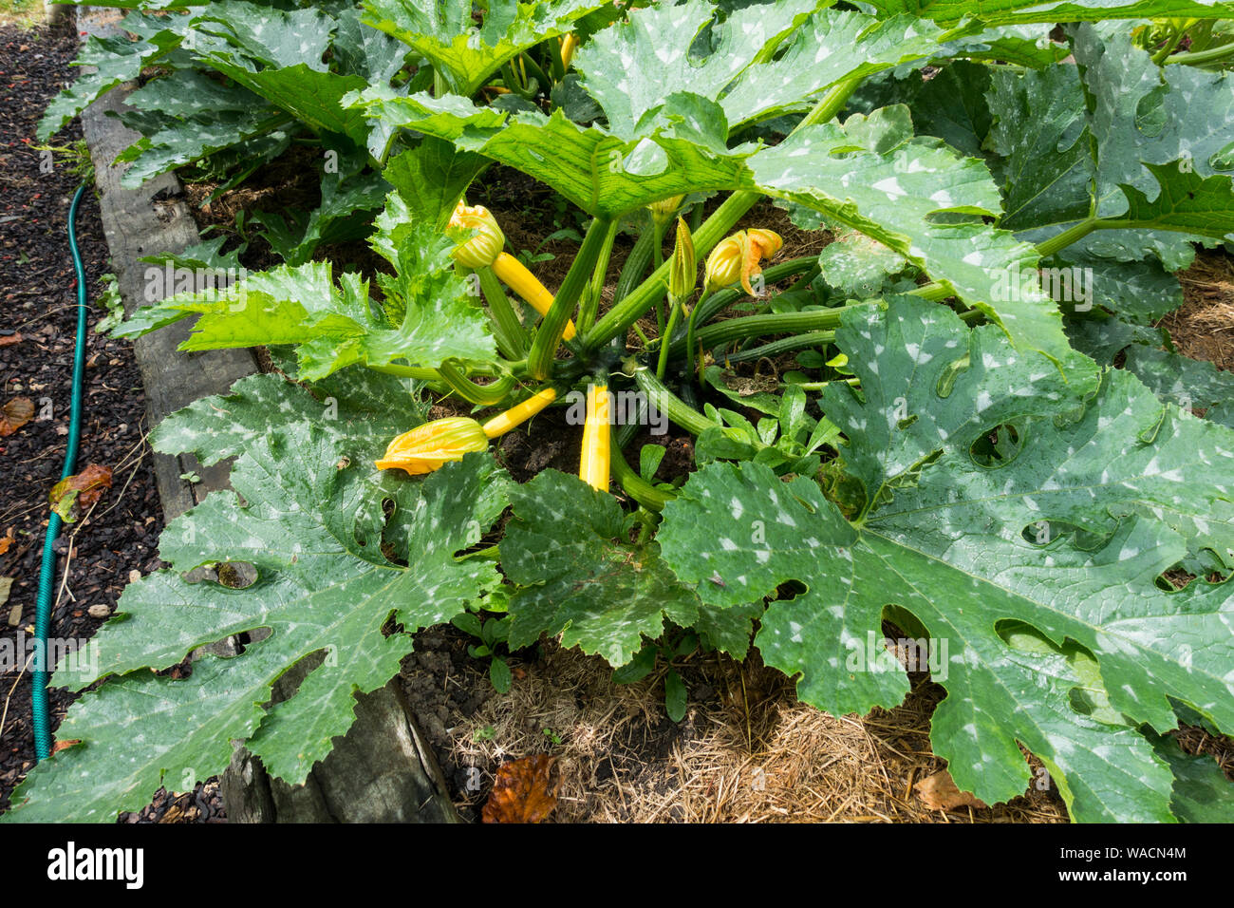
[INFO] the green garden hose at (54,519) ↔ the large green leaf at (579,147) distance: 109.4 centimetres
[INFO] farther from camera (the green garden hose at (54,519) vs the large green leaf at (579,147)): The green garden hose
